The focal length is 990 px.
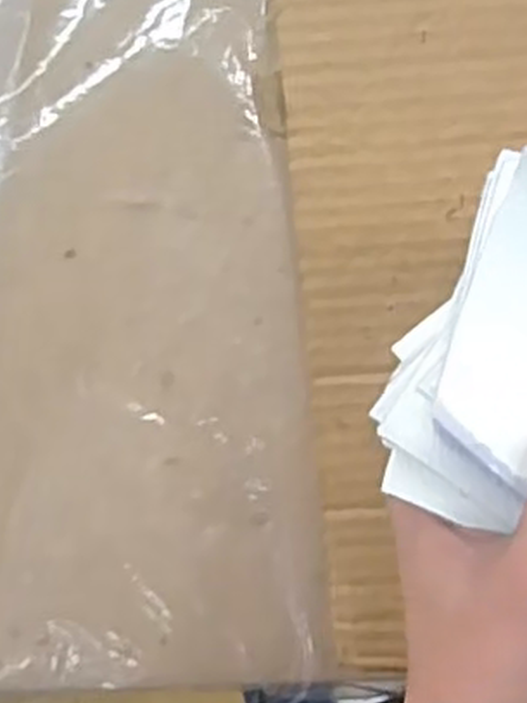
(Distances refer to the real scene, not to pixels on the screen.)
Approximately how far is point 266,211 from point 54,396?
0.092 m

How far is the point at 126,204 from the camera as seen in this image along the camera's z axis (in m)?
0.307

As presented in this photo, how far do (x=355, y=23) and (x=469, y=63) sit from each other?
0.036 meters

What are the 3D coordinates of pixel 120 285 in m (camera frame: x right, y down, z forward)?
(-0.044, -0.021, 0.318)

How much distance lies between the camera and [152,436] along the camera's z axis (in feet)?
1.078

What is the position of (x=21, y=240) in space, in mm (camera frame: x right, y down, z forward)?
(-74, -35, 316)

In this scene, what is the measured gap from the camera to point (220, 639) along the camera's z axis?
0.339m

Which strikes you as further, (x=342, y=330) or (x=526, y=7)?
(x=342, y=330)

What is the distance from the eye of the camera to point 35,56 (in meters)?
0.301

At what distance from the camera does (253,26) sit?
0.289 meters

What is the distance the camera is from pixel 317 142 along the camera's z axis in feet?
0.965

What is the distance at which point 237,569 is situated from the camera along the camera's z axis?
1.095 ft

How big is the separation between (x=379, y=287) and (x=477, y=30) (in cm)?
8.3

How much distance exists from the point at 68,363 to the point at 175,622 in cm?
9.2

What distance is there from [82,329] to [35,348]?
1.6cm

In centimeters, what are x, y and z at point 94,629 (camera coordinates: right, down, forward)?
(-5.3, 8.9, 34.2)

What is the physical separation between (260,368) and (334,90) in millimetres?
89

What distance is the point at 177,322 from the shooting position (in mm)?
317

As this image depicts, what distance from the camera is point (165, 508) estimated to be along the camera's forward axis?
332 millimetres

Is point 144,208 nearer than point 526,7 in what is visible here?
No
